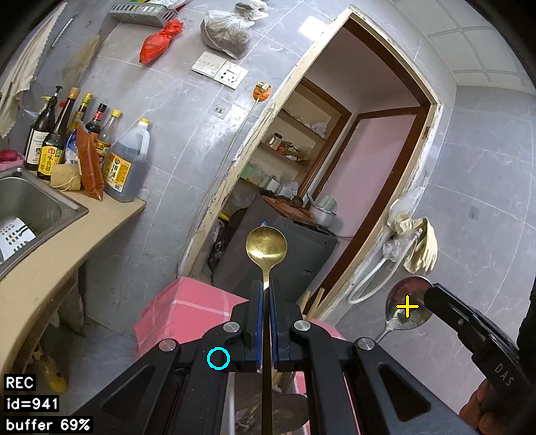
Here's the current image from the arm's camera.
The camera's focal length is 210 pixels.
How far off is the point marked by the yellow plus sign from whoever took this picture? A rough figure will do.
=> 118 millimetres
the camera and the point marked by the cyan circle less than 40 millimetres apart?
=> nope
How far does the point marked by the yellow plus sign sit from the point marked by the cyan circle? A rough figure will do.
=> 134 millimetres
